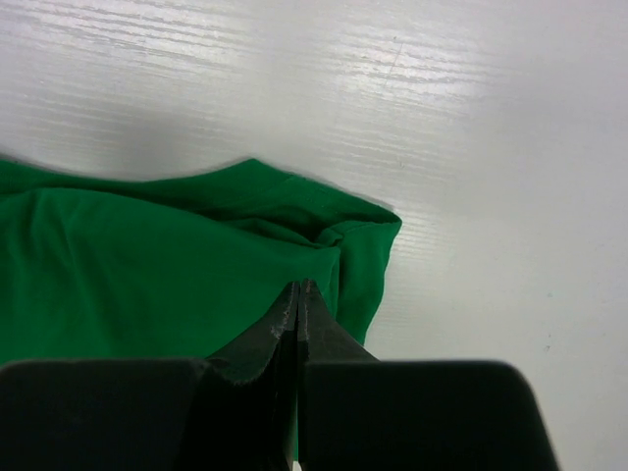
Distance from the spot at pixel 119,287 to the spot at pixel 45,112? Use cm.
About 9.1 cm, straight-line.
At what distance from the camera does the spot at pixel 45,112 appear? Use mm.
Around 182 mm.
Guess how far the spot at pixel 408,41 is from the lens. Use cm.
Around 18.4 cm.
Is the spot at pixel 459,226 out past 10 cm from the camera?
Yes
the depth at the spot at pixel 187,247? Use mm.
About 200 mm from the camera.
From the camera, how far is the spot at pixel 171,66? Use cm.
It's about 17.9 cm away.
